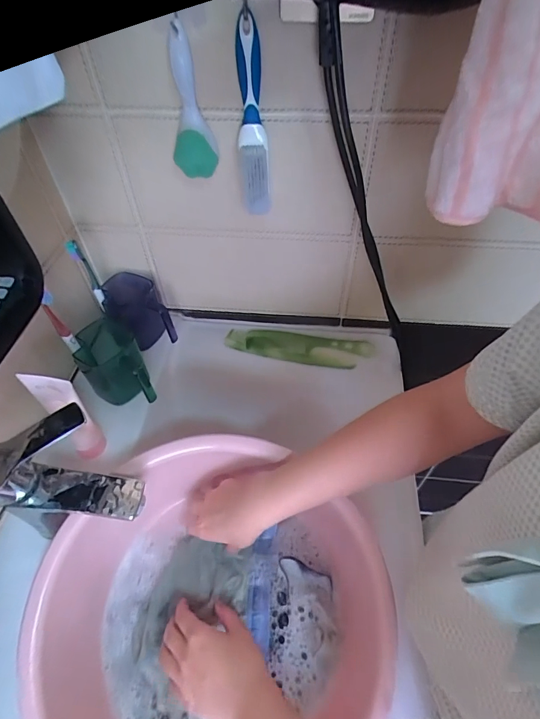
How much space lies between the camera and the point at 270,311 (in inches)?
26.13

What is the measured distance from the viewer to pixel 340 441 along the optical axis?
1.280 feet

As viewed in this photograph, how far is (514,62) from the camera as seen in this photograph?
21.9 centimetres

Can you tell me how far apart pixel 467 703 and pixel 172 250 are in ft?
1.902

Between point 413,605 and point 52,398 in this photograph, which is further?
point 52,398

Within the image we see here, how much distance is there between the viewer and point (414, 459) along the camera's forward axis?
0.368 meters

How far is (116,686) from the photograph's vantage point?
0.426 metres

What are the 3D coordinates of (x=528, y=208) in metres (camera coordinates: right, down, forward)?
(0.185, -0.108, 0.281)

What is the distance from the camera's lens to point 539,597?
18.1cm

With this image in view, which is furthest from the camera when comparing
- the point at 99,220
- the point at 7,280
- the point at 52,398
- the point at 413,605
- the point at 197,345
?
the point at 197,345

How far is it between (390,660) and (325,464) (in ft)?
0.643

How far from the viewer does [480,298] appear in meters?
0.595

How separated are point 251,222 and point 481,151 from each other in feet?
1.064

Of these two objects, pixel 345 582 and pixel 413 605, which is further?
pixel 345 582

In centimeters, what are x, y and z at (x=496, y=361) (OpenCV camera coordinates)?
(16.1, 0.1, 28.0)

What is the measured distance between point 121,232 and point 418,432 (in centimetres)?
48.2

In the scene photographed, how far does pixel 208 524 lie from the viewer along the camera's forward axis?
439mm

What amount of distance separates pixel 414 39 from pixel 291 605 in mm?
596

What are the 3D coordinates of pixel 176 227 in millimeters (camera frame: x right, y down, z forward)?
(-132, -185, 553)

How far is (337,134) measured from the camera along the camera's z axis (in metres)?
0.454

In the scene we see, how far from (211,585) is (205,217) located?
46.8cm

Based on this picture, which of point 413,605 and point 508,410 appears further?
point 413,605

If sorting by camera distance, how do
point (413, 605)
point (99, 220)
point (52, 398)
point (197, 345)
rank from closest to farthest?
point (413, 605), point (52, 398), point (99, 220), point (197, 345)
